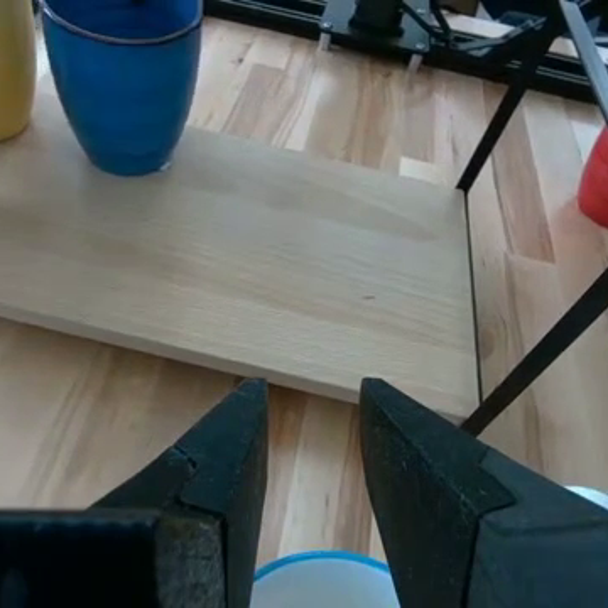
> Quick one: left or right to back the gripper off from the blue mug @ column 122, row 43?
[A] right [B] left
A
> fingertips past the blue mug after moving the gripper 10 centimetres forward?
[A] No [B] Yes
A
